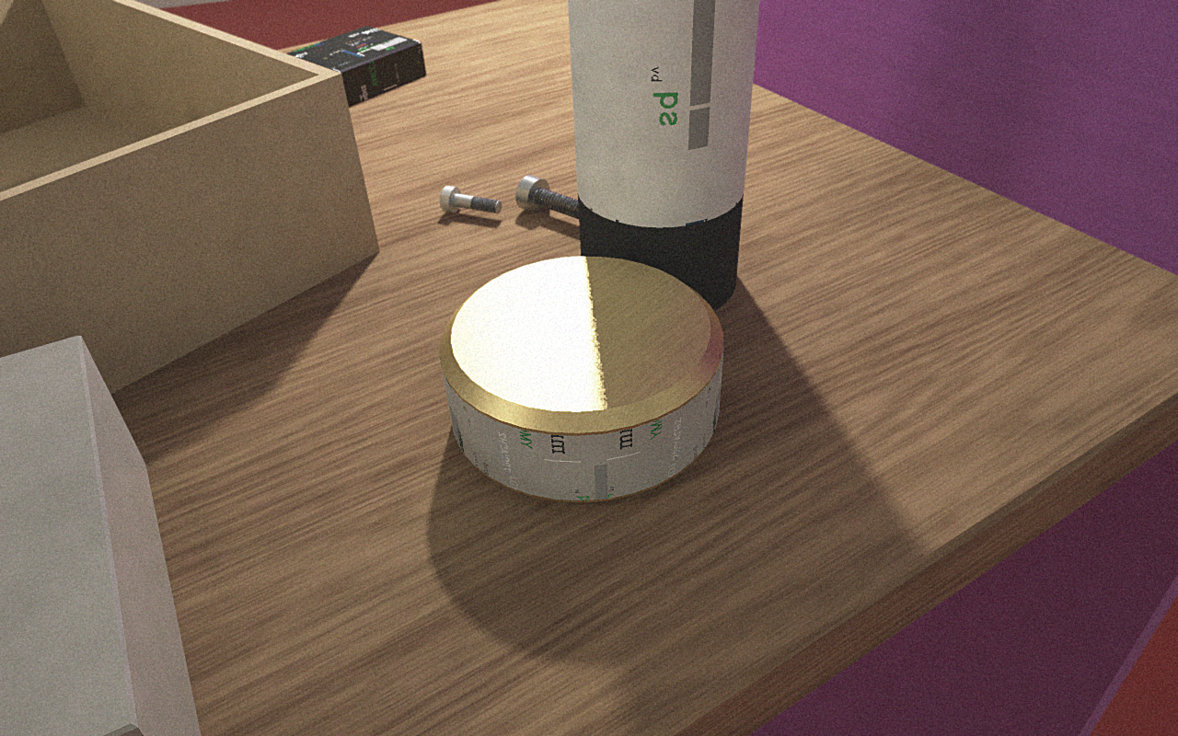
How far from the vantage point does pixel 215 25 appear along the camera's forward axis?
105.24 inches

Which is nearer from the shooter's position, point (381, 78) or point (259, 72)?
point (259, 72)

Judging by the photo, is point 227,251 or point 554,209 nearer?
point 227,251

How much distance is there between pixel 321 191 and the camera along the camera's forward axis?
0.332m

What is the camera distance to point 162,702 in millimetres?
175

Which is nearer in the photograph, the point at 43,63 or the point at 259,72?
the point at 259,72

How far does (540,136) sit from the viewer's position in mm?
448

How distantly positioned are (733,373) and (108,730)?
20.6 centimetres

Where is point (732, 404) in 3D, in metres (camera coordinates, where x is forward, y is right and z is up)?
(0.284, 0.046, -0.012)

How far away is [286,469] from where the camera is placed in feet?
0.881

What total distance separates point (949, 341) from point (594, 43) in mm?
157

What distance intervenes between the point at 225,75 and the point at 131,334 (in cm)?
13.1

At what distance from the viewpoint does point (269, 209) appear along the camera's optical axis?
31.8 centimetres

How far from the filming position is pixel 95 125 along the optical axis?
47.2 centimetres

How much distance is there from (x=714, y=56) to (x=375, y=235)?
0.539 ft

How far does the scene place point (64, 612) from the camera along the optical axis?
0.552 feet

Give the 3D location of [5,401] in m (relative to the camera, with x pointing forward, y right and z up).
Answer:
(0.218, -0.145, -0.008)

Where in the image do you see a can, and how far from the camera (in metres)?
[583,378], 0.242 metres
